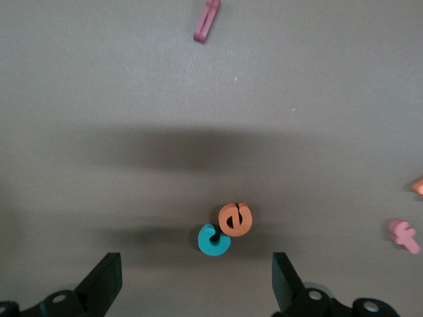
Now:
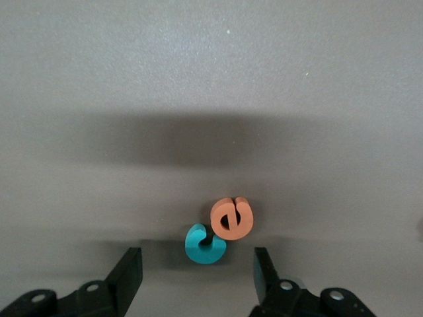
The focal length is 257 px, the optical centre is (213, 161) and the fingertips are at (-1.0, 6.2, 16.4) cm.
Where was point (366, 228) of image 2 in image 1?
[344, 225]
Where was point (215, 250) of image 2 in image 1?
[222, 244]
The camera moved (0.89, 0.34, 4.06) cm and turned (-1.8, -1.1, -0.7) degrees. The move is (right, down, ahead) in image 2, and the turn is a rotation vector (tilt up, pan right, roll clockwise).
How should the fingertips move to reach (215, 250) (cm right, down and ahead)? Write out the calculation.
Match in image 1: (222, 244)
Lens distortion: small, but there's too little parallax to triangulate reliably
Estimated depth ≈ 15.9 cm
Right of the camera = (x − centre x) × depth ÷ focal length = (215 − 213) × 15.9 ÷ 257 = 0.1 cm
Down from the camera = (y − centre y) × depth ÷ focal length = (250 − 161) × 15.9 ÷ 257 = 5.5 cm
Offset = (right, down, depth) − fingertips = (0.1, 5.5, 15.9) − (-1.0, 6.2, 16.4) = (1.1, -0.7, -0.5) cm
Between the fingers? yes
